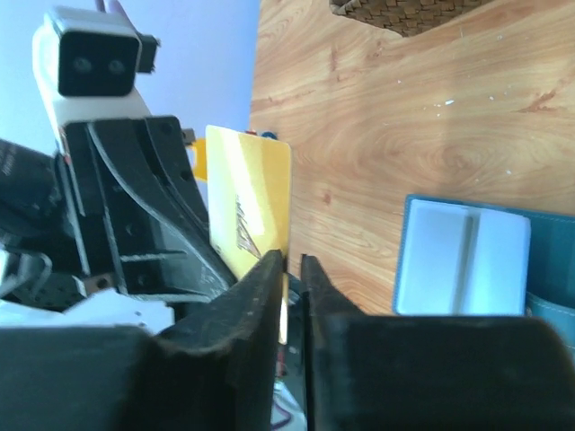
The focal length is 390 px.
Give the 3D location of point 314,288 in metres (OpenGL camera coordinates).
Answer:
(0.007, -0.019, -0.102)

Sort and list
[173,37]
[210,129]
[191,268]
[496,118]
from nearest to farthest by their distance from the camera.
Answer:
[210,129] < [191,268] < [496,118] < [173,37]

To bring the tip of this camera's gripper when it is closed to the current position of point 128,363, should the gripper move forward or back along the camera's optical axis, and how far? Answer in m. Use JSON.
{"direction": "back", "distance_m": 0.114}

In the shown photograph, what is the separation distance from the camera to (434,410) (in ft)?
0.10

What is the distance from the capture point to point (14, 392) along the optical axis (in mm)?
32

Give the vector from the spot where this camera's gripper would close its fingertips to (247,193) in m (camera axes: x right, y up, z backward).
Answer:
(-0.017, 0.026, -0.009)

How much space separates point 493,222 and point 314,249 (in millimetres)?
281

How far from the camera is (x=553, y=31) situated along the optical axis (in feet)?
0.71

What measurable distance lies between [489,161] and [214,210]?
0.19 meters

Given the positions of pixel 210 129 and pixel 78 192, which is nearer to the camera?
pixel 210 129

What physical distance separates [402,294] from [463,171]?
0.11 metres

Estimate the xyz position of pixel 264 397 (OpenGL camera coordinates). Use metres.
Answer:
(-0.006, -0.050, -0.106)

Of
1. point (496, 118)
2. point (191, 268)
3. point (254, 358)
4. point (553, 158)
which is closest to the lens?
point (254, 358)

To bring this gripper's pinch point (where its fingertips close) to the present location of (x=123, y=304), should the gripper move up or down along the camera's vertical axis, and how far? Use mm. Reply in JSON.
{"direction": "down", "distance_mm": 96}

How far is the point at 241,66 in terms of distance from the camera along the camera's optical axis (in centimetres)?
78.7

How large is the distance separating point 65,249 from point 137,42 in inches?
6.85

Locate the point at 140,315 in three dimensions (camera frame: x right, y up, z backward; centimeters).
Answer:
(-18.7, -12.8, -50.1)

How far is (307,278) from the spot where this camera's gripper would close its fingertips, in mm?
40

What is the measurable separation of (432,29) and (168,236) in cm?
26.8

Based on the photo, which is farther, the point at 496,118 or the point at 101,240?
the point at 496,118

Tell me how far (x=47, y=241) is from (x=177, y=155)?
14.8 centimetres

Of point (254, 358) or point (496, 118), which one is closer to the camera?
point (254, 358)

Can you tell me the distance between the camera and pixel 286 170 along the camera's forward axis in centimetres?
13.9

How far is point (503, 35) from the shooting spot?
0.25 meters

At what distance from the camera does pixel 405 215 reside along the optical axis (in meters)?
0.32

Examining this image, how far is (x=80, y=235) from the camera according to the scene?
8.69 inches

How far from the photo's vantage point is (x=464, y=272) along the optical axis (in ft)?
0.84
